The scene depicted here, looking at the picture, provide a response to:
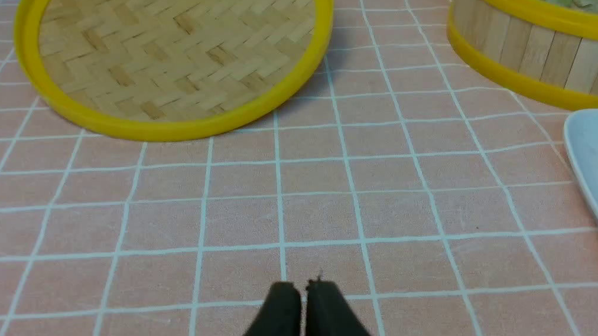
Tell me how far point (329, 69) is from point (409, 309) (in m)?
0.250

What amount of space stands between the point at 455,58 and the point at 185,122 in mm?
247

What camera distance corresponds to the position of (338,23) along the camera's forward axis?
21.04 inches

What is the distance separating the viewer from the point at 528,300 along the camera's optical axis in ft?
0.925

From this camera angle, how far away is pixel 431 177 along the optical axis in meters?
0.357

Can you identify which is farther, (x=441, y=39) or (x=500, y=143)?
(x=441, y=39)

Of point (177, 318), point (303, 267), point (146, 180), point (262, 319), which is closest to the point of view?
point (262, 319)

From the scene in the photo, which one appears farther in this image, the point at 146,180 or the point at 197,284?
the point at 146,180

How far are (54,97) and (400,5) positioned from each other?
1.150 ft

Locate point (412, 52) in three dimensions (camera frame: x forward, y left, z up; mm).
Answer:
(490, -103, 105)

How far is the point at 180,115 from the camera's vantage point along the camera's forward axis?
403 mm

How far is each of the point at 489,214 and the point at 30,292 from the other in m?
0.269

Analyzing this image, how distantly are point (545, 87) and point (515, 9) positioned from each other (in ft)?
0.210

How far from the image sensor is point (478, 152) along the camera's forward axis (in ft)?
1.240

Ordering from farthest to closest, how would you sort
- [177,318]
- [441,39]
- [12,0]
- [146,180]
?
[12,0] > [441,39] > [146,180] > [177,318]

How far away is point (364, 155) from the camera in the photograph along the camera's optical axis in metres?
0.376

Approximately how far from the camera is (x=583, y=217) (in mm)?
328

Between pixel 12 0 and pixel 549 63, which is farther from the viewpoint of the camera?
pixel 12 0

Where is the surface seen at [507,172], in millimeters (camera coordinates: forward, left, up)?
(361, -140, -3)

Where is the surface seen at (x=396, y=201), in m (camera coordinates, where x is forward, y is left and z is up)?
(0.340, -0.062, -0.021)

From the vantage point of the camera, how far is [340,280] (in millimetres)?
292

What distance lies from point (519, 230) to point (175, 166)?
8.86 inches

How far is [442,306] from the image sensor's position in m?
0.279
